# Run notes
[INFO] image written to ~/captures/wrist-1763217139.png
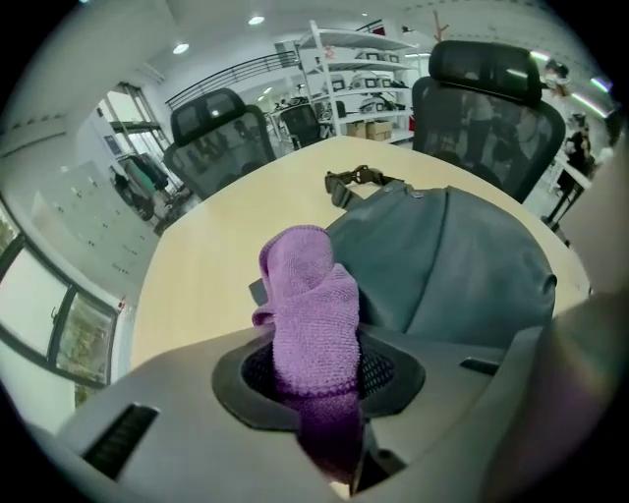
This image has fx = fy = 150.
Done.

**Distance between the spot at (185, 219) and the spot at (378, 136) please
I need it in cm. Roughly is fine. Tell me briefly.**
Roughly 262 centimetres in a straight line.

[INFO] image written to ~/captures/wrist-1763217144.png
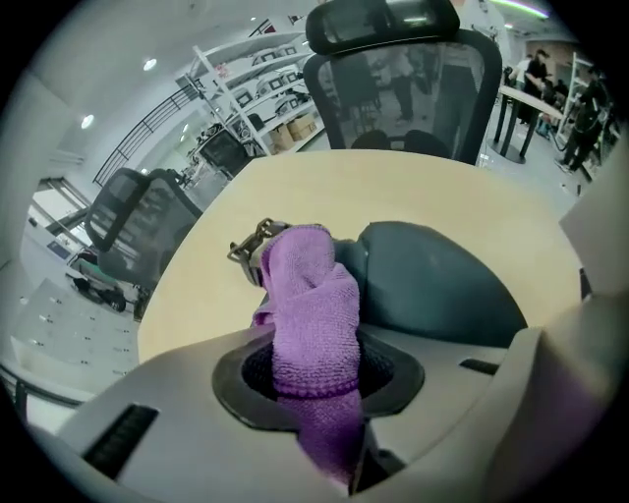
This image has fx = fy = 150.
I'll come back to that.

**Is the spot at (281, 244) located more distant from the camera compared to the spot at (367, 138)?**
no

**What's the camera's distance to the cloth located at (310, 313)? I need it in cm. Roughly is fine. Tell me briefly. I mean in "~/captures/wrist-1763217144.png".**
I'd say 8 centimetres.

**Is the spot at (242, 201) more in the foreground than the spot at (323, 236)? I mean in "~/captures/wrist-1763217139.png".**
no

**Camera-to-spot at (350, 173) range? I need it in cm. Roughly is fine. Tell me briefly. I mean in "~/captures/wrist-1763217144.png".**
Looks like 27 centimetres.

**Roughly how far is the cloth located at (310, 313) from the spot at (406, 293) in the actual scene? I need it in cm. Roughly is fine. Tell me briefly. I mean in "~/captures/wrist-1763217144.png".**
7 centimetres

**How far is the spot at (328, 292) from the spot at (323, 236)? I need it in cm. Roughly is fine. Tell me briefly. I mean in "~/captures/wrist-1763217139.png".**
Around 4 centimetres.

